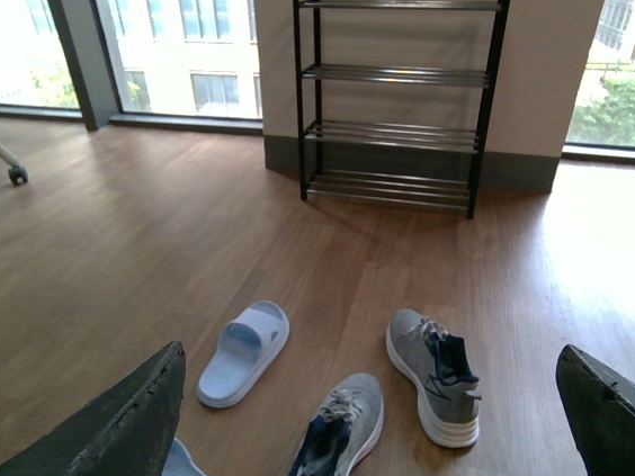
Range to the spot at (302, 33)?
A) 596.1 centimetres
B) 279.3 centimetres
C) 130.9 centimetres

C)

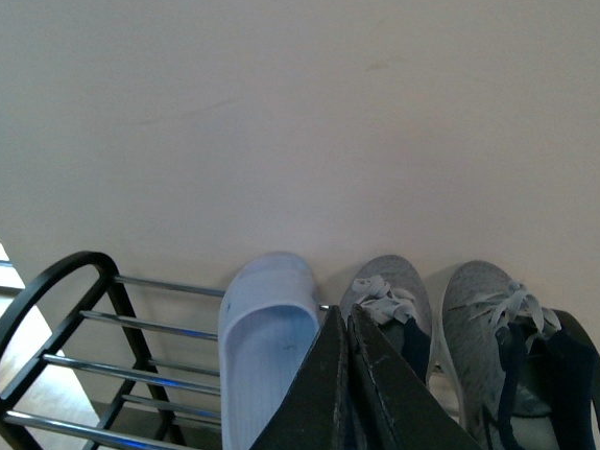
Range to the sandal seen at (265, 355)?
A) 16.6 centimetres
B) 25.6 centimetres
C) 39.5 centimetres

C)

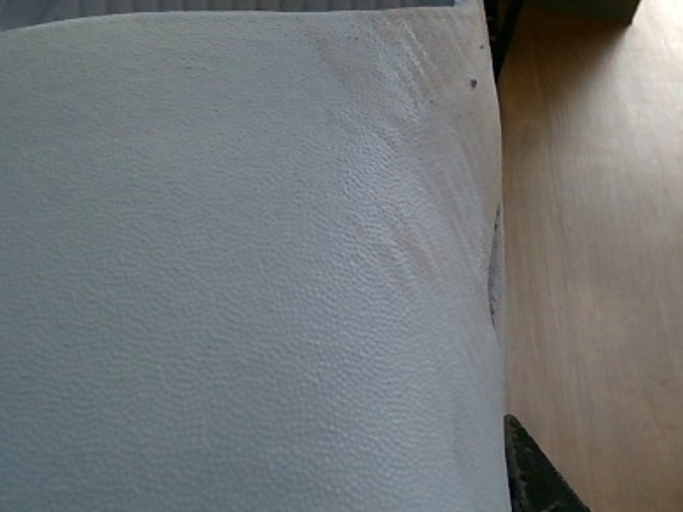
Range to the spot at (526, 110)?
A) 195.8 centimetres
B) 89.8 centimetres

B)

